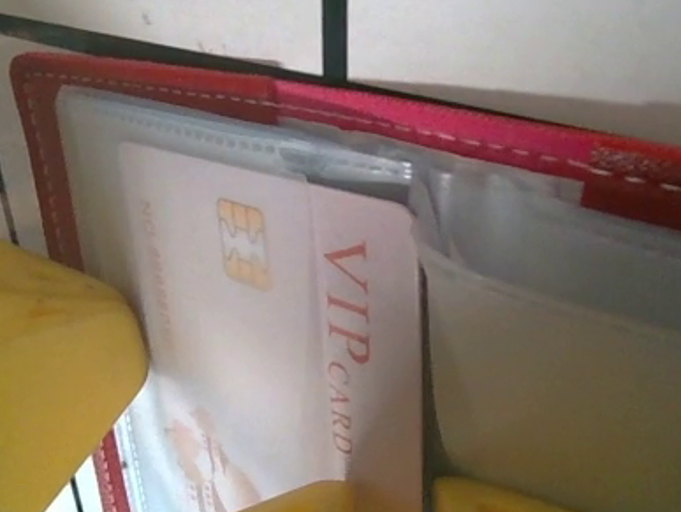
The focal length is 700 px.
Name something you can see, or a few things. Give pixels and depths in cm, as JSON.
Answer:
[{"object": "credit card", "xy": [284, 338], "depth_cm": 9.4}]

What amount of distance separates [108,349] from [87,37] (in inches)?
1.98

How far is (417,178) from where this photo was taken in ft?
0.240

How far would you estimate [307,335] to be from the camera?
9.1 centimetres

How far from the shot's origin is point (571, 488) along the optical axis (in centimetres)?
7.5

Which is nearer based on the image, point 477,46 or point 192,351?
point 477,46

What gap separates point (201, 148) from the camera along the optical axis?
9.3cm

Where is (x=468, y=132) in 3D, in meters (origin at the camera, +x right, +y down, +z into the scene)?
(0.013, -0.012, 0.069)

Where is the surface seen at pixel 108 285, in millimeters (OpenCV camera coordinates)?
(-39, 5, 119)

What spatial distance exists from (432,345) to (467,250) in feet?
0.043

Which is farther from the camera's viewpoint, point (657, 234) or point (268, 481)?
point (268, 481)

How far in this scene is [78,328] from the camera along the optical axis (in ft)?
0.346

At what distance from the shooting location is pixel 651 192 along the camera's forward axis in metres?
0.059

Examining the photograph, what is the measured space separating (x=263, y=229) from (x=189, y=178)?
15mm

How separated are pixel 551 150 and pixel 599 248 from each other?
0.033 feet

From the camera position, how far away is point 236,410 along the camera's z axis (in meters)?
0.108

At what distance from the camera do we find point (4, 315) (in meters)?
0.103

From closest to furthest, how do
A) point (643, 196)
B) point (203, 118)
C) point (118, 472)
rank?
1. point (643, 196)
2. point (203, 118)
3. point (118, 472)
